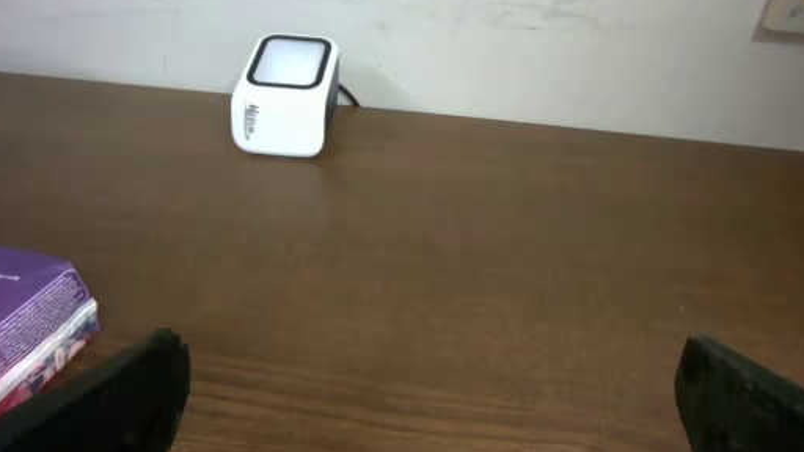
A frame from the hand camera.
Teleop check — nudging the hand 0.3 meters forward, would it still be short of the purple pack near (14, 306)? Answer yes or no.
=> no
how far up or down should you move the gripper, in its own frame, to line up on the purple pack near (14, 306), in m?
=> down 0.089 meters
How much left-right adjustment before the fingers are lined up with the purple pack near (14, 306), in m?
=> left 0.202 meters
